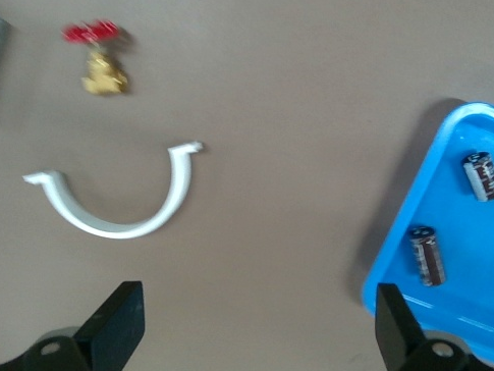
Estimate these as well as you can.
1. If a crop mistakenly cut the electrolytic capacitor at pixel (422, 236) out of the photo, which half was removed, right or left?
right
2. If the electrolytic capacitor were turned to face toward the white curved clip, which way would it face in the image, left or right?
left
3. Counting pixel columns from the left edge, does the white curved clip come before the middle column?
yes
